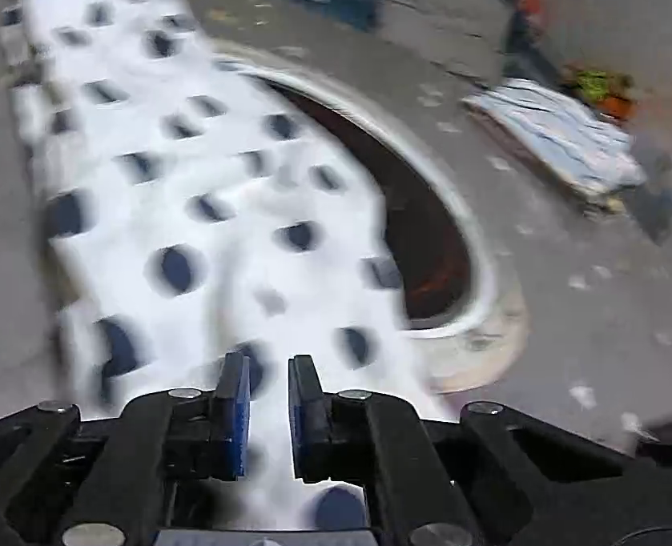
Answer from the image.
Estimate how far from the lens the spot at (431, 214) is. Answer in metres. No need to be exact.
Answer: 0.44 metres
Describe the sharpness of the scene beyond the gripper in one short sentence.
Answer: The scene beyond the gripper is blurry.
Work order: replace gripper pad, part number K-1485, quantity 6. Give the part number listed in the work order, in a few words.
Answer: K-1485
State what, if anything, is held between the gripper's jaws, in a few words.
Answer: Nothing clearly held; jaws are open
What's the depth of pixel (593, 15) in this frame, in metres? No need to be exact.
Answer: 2.29 metres
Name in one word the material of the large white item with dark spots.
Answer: Fabric
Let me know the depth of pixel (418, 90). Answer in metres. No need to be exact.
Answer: 0.63 metres
